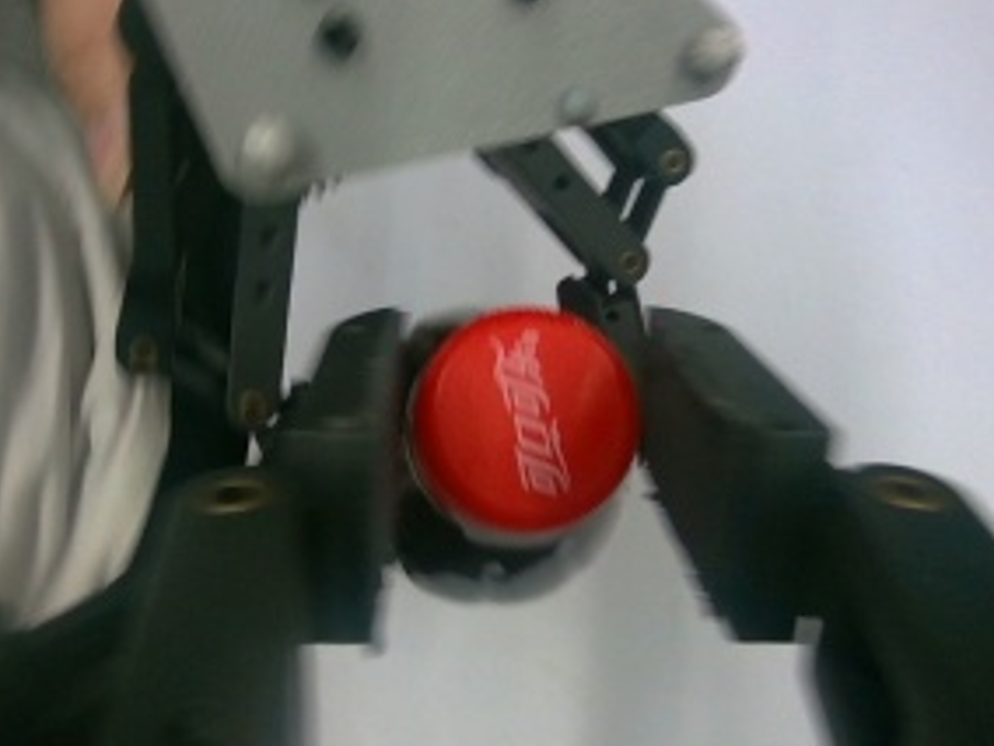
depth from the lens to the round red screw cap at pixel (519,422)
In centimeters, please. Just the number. 9.5
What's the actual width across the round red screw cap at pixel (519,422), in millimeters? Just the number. 29
